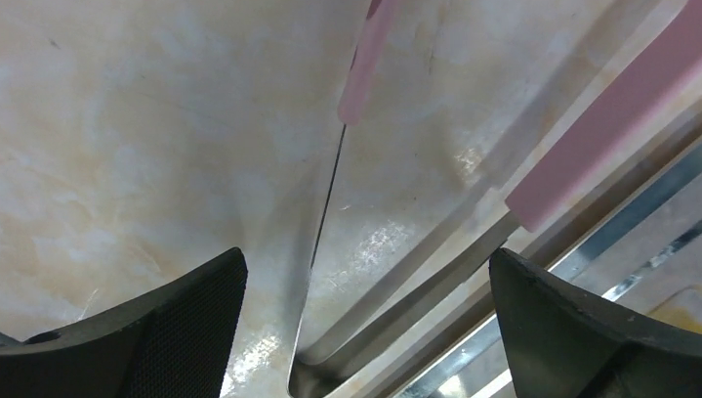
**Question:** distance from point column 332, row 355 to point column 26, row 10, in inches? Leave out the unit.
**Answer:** 6.2

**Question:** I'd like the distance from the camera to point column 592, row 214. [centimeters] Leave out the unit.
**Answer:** 15.9

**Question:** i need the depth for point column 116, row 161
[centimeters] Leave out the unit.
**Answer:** 14.2

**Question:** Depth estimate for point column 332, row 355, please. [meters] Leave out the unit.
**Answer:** 0.182

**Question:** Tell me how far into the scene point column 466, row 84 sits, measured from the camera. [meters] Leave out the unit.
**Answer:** 0.137

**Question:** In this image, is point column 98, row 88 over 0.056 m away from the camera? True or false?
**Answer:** True

